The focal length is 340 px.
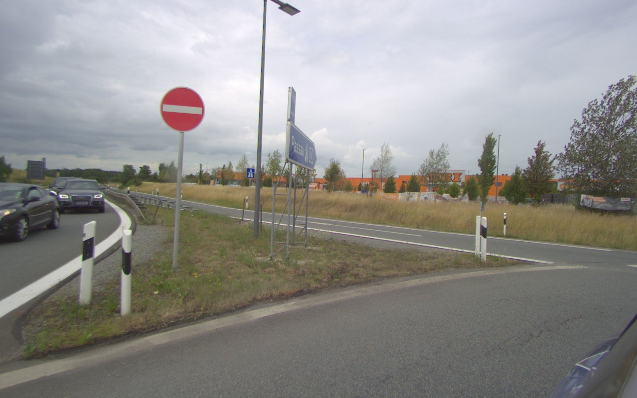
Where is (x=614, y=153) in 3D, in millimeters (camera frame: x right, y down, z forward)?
(20820, -3059, 23903)

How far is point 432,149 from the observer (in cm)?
3676

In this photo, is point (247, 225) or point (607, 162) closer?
point (247, 225)

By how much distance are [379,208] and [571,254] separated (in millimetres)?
14827

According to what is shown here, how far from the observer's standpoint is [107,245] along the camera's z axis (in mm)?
7913

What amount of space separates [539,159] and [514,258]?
29556 millimetres

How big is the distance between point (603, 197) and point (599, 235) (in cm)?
1293

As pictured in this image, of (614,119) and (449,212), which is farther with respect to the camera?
(614,119)

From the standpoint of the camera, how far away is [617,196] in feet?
82.4

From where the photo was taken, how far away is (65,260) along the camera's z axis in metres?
6.35

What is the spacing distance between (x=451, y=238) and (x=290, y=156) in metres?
7.50

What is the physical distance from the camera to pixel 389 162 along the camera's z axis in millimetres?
46457

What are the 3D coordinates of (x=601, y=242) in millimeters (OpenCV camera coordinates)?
(10715, 1593, 12885)

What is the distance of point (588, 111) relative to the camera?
89.6ft

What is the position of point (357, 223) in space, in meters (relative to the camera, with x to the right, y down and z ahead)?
(1.92, 1.14, 16.66)

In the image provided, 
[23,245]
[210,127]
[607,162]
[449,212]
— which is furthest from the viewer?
[607,162]

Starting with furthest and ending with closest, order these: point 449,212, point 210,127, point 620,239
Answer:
point 449,212
point 620,239
point 210,127

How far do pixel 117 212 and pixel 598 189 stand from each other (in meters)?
33.8

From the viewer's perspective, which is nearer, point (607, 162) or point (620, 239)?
point (620, 239)

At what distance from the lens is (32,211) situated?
28.4ft

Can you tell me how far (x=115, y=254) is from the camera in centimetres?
693

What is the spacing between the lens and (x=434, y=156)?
37.3 m

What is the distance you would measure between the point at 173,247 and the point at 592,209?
1192 inches
